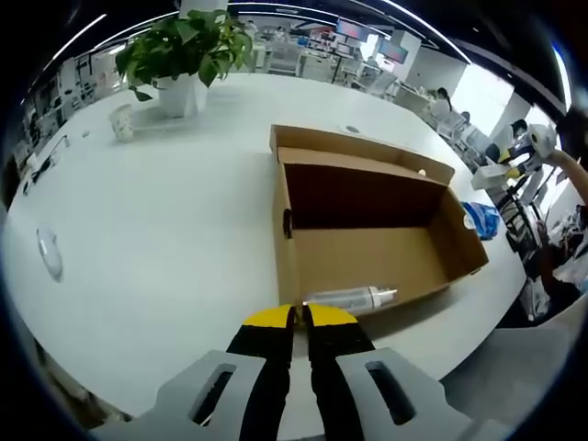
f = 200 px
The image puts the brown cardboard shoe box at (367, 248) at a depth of 260 mm.
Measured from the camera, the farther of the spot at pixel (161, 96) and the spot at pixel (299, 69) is the spot at pixel (299, 69).
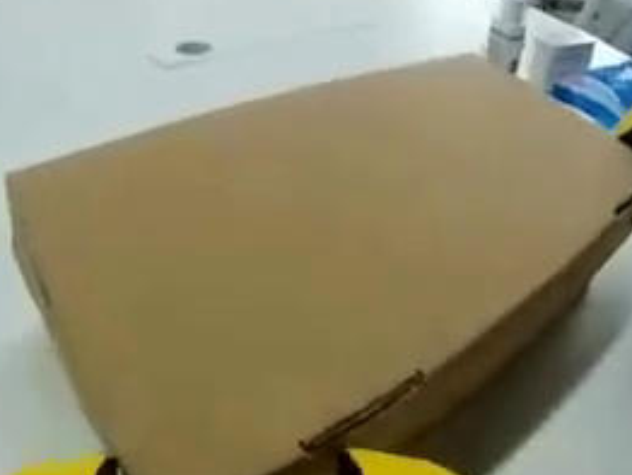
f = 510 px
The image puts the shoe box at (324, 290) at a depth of 152 mm.
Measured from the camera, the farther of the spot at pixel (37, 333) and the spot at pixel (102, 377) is the spot at pixel (37, 333).
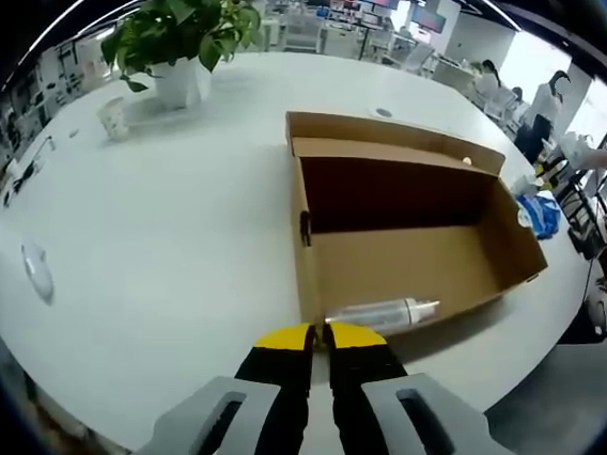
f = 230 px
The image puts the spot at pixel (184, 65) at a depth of 323 mm.
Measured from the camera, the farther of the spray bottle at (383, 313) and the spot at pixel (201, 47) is the spot at pixel (201, 47).
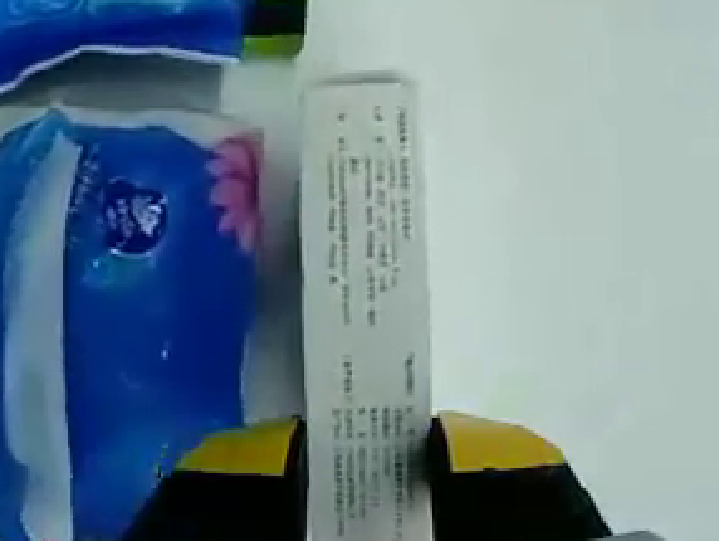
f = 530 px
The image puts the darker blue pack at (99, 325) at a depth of 107 mm.
